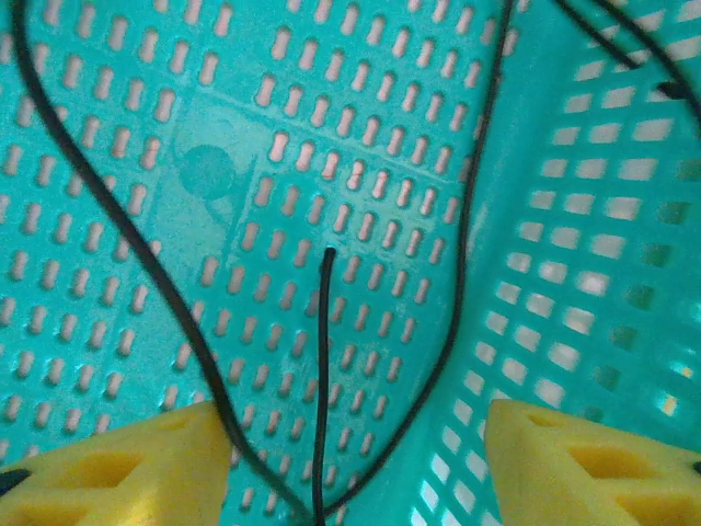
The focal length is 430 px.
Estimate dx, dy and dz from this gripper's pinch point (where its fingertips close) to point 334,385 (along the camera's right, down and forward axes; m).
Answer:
(-0.007, 0.009, 0.060)

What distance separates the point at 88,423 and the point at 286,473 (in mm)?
70

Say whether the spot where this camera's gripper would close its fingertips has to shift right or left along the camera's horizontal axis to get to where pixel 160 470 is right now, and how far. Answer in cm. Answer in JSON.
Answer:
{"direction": "left", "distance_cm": 3.0}

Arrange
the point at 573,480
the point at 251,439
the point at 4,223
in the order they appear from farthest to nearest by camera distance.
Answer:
the point at 251,439, the point at 4,223, the point at 573,480

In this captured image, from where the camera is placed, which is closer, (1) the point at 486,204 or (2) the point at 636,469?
(2) the point at 636,469

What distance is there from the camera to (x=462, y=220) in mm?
151

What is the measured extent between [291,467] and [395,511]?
0.041 meters

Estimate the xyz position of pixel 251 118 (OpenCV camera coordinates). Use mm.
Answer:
(-32, -45, 136)

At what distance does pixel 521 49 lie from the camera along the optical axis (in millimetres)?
147

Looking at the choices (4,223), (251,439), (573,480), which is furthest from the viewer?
(251,439)

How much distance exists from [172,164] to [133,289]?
0.042m

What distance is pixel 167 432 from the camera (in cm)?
7.7

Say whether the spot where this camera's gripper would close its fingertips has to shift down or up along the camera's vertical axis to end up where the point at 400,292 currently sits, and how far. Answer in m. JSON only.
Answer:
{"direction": "up", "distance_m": 0.024}

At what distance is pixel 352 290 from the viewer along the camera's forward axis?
149 millimetres

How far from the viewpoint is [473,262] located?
0.154 m

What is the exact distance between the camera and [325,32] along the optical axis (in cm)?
13.5

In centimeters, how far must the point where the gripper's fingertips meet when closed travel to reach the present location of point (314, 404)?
6.4

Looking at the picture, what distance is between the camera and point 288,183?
14.1 cm

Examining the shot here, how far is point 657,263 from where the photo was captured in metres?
0.100

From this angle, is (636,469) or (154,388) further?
(154,388)

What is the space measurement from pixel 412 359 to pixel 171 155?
0.351 feet

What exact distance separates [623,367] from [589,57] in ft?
0.319

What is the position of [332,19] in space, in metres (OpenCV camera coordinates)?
(-0.006, -0.077, 0.135)

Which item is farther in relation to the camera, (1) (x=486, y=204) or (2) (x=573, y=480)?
(1) (x=486, y=204)

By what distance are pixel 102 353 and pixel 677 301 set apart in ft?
0.527

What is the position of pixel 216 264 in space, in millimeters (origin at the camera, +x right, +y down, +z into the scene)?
(-44, 1, 141)

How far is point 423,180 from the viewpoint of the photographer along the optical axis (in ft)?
0.485
